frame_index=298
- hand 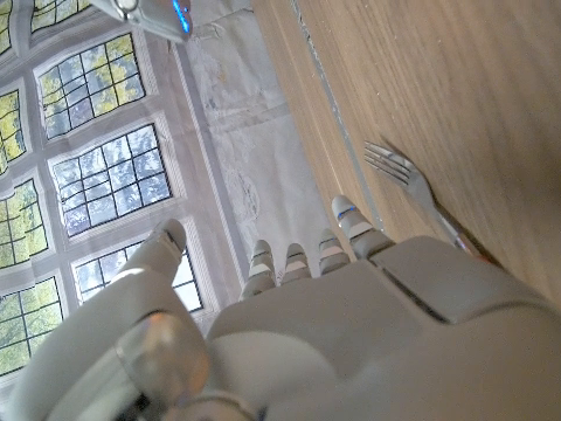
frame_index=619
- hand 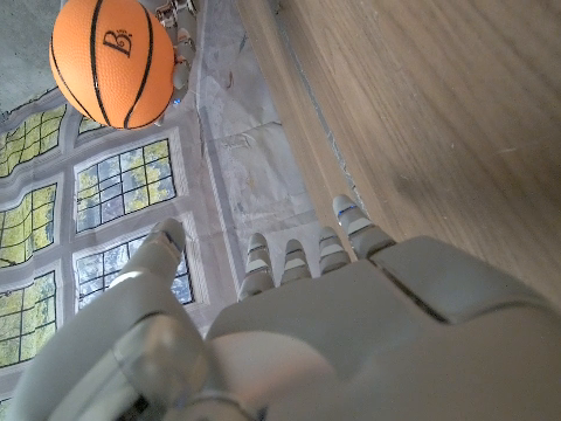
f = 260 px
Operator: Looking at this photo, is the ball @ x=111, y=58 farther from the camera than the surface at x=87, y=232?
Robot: No
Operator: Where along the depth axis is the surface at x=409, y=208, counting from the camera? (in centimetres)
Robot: 20.9cm
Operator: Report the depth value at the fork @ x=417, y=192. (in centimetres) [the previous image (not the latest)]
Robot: 19.2cm
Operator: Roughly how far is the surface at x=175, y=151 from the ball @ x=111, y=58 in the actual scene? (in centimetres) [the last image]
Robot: 43.5cm
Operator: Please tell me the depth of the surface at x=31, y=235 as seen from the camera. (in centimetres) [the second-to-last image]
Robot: 56.8cm
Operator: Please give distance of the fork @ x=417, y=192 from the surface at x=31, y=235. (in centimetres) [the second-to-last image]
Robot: 79.6cm
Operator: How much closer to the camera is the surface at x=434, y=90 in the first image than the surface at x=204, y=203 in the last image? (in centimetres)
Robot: 44.0cm
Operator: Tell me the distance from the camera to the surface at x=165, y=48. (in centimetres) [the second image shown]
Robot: 24.9cm
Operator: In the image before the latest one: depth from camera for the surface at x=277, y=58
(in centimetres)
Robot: 51.1cm
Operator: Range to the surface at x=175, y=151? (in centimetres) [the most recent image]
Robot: 63.5cm
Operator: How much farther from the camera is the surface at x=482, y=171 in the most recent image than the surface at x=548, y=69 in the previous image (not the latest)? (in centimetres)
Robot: 3.9cm
